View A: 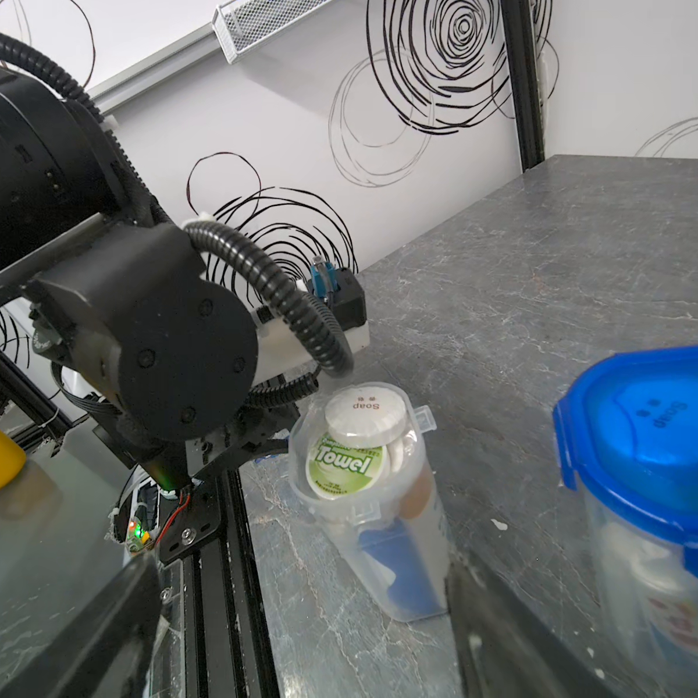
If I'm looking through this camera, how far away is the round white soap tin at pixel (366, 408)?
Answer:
The camera is 214 mm from the round white soap tin at pixel (366, 408).
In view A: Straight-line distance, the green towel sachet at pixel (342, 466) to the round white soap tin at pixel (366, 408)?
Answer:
Around 32 mm, point to point.
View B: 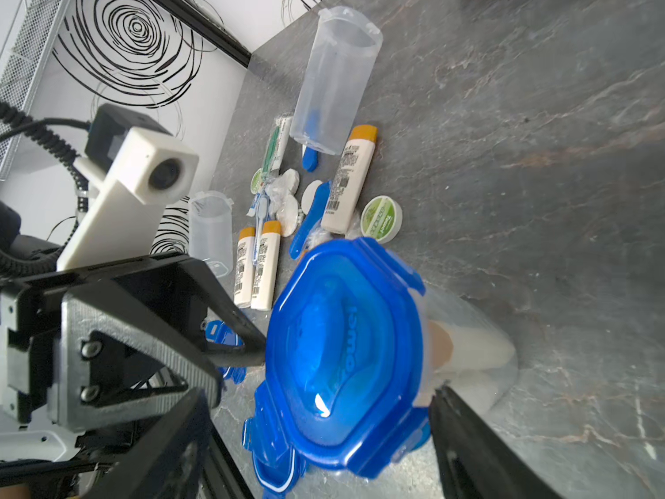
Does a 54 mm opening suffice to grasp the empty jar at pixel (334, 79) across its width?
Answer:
no
